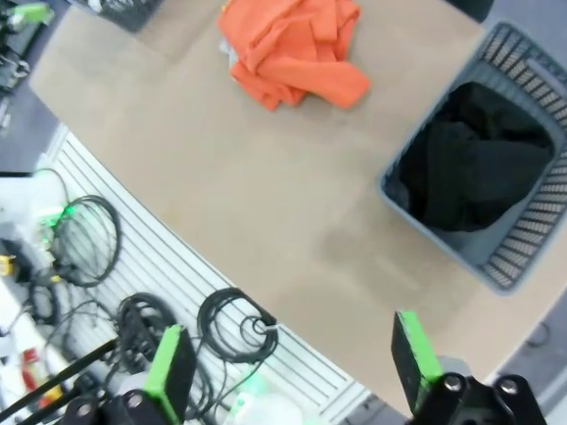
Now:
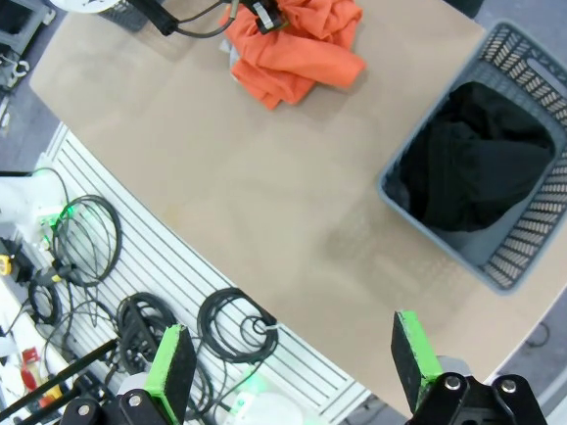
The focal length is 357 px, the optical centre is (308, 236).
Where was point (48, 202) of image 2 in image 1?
[48, 202]
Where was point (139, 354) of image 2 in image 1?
[139, 354]
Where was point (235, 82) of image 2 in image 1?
[234, 83]
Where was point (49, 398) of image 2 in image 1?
[49, 398]
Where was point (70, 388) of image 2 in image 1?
[70, 388]
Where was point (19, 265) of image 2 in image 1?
[19, 266]
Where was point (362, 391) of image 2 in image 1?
[362, 390]
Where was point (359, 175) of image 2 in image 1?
[359, 176]
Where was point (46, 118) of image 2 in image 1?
[46, 118]
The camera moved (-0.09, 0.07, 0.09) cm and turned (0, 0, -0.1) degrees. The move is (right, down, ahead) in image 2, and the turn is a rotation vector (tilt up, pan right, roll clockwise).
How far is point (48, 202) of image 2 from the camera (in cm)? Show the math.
In image 1: (48, 202)
Lens distortion: too large to triangulate
Estimated depth ~ 74.2 cm
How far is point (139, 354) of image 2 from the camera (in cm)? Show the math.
In image 1: (139, 354)
Lens distortion: too large to triangulate
Estimated depth ~ 76.8 cm
